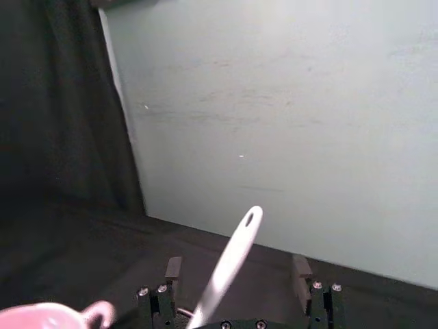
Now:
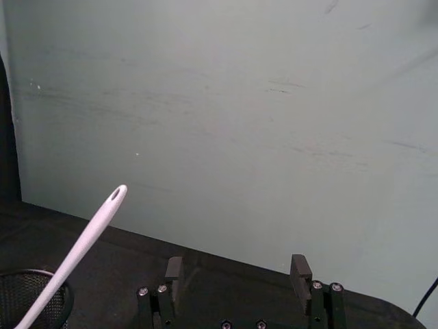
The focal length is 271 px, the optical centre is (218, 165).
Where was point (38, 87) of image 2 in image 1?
[146, 107]
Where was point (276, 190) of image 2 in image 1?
[418, 178]
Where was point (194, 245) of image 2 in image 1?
[314, 248]
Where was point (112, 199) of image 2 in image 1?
[246, 224]
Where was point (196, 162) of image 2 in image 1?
[307, 156]
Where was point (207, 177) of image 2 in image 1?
[322, 171]
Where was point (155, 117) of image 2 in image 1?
[256, 115]
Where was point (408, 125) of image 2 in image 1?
out of view
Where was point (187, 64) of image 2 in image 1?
[283, 49]
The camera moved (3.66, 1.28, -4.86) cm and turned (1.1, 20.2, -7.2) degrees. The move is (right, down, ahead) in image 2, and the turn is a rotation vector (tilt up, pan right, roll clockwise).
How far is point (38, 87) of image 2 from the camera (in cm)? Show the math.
Match in image 1: (146, 107)
Lens distortion: small
Without the rotation = (146, 107) rotated by (-1.1, -20.2, 7.2) degrees = (38, 86)
Parallax in y = 86 − 87 = -1 px, too small to triangulate
Estimated depth ≈ 78.1 cm
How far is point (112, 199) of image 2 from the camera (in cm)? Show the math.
Match in image 1: (246, 224)
Lens distortion: small
Without the rotation = (246, 224) rotated by (-1.1, -20.2, 7.2) degrees = (141, 228)
Parallax in x = 141 − 112 = 29 px
Pixels from centre = 141 − 218 = -77 px
Depth = (focal length × move right − pixels from centre × move ahead) / parallax = (271 × 3.66 − (-77) × (-4.86)) / 29 = (991.86 − 374.22) / 29 = 617.64 / 29 = 21.3 cm
